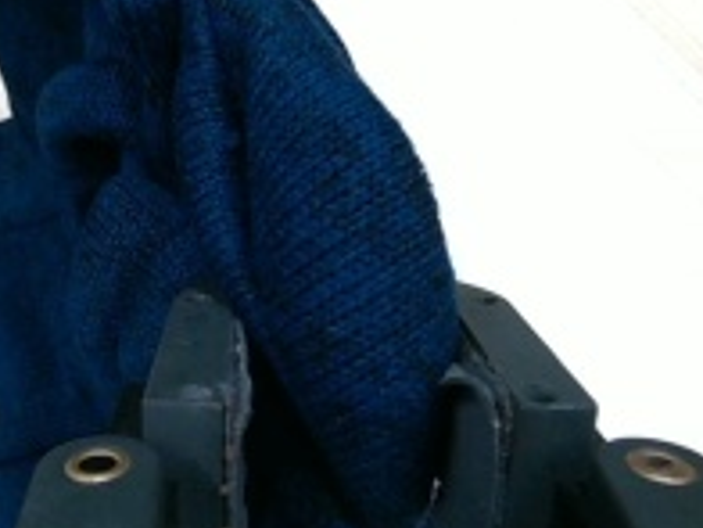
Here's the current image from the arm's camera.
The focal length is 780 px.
The distance between the lens and the garment at pixel x=281, y=224 is 8.5 cm.
The distance from the camera to the spot at pixel x=134, y=526 comes out to 6.0 cm.
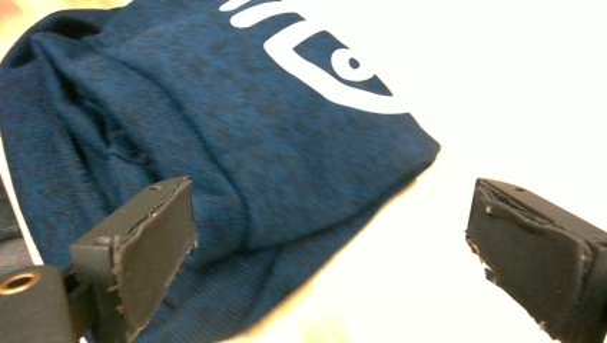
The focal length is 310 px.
The distance between the lens and the cloth at pixel x=215, y=122 is 14.1 cm.
The distance from the camera to the spot at pixel x=132, y=97 comes out to 14.8 cm.
